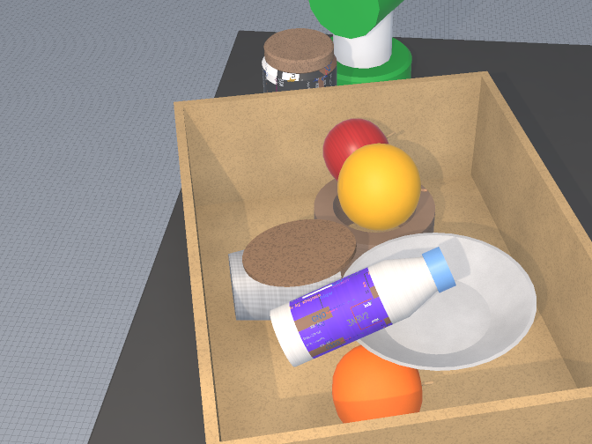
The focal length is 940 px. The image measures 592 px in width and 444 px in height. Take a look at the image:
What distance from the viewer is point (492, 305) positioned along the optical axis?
709 millimetres

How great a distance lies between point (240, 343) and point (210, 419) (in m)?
0.211

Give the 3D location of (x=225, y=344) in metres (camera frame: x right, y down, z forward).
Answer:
(-0.059, 0.103, 0.788)

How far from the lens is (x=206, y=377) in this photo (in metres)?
0.606

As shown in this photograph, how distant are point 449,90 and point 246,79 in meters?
0.316

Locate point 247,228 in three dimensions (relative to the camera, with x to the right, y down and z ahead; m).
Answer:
(-0.046, 0.006, 0.906)

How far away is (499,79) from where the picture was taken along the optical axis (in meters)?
1.114

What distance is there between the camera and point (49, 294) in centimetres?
174.4

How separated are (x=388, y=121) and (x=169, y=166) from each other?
119.9 centimetres

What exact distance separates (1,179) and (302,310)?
5.009ft

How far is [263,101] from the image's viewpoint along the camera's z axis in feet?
2.859

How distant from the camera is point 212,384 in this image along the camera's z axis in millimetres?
602

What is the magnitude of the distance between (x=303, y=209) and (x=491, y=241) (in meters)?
0.186

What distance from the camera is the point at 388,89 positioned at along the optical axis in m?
0.883

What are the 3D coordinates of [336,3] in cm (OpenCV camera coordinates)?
(4.4, -23.7, 102.0)

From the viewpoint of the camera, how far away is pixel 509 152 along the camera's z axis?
83.5cm

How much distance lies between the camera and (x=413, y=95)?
0.892m

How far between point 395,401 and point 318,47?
1.323 feet
